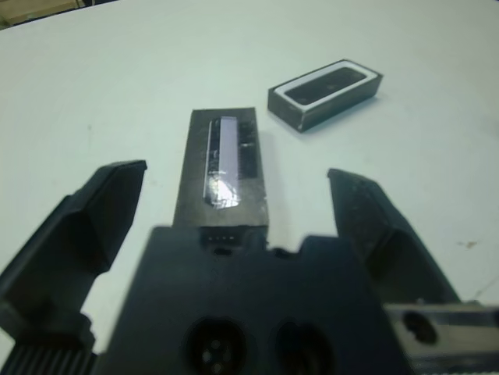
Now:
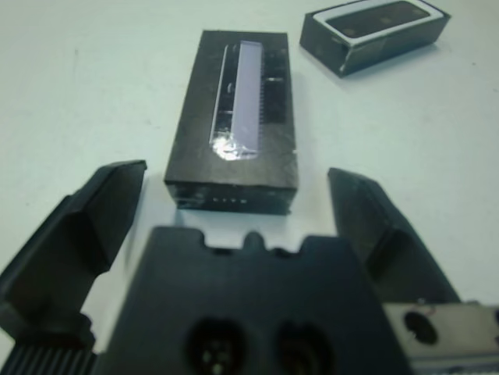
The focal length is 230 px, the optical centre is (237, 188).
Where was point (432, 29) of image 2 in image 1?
[370, 87]
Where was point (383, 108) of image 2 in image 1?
[335, 154]
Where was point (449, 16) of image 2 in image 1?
[382, 76]
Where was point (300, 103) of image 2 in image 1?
[271, 156]
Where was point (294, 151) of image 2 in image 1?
[265, 198]
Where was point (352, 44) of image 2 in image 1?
[304, 111]
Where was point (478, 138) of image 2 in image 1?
[412, 170]
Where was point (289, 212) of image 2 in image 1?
[268, 243]
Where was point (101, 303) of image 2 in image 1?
hidden
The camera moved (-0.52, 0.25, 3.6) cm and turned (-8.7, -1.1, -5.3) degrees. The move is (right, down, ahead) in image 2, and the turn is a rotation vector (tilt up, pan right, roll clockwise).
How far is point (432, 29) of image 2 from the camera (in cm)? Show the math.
In image 1: (370, 87)
Lens distortion: too large to triangulate
Depth ~ 16.9 cm
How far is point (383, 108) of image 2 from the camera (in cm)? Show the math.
In image 1: (335, 154)
Lens distortion: small
Corrected for the turn = (335, 154) rotated by (8.7, 1.1, 5.3) degrees = (348, 127)
Disparity in x = 348 - 383 = -35 px
Pixels from centre = 348 - 237 = 111 px
Depth = (focal length * move right - pixels from centre * move ahead) / disparity = (230 * (-0.52) - 111 * 3.6) / (-35) = (-119.6 - 399.6) / (-35) = -519.2 / (-35) = 14.8 cm
